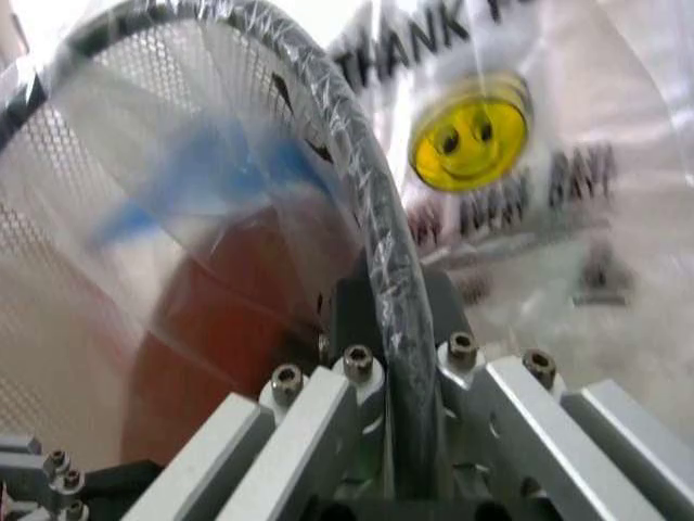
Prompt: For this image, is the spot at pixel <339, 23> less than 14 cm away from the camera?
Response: No.

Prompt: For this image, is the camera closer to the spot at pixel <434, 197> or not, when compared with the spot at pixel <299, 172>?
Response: No.

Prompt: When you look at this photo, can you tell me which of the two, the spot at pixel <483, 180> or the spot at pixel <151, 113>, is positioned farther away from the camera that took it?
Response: The spot at pixel <483, 180>.

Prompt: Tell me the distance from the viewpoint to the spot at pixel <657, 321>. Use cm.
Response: 27.2 cm.

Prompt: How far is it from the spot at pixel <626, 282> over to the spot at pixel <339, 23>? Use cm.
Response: 30.9 cm.

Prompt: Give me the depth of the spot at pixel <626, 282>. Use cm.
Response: 28.7 cm.

